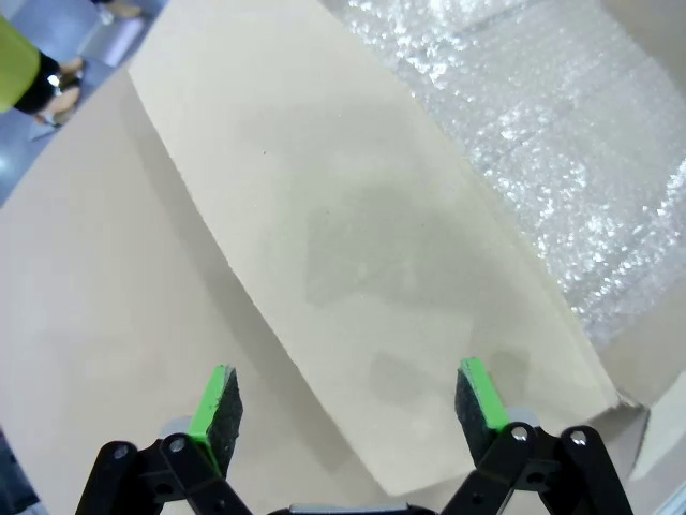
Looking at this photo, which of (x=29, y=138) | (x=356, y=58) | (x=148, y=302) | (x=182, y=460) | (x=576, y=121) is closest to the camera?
(x=182, y=460)

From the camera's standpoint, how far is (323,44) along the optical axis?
0.154 meters

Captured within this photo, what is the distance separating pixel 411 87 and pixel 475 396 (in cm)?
20.2

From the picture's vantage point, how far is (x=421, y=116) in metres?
0.143

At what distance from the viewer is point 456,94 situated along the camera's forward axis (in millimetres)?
234

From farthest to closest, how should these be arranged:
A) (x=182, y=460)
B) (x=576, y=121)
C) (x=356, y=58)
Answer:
(x=576, y=121) → (x=356, y=58) → (x=182, y=460)

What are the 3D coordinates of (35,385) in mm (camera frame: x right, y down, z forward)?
(-286, 114, 270)

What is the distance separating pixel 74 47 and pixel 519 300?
223.7 cm

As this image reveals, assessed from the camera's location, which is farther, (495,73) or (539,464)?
(495,73)

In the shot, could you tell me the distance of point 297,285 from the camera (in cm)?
18.5

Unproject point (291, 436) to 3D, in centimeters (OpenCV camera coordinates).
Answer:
(-3.3, 11.3, 23.7)

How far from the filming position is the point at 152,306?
0.846 feet

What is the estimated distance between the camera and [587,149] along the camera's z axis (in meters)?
0.217

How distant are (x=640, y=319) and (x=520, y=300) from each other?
0.156 metres

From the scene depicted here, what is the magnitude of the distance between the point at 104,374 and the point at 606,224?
0.378 metres

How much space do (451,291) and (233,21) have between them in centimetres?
17.4

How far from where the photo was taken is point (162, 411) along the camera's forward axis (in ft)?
0.822

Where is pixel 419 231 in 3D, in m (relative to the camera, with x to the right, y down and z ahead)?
(0.031, -0.013, 0.153)

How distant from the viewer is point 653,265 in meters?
0.195

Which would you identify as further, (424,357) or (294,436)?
(294,436)

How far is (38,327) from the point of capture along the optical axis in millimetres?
274

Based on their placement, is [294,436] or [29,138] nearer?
[294,436]

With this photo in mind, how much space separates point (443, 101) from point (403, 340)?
0.161 m
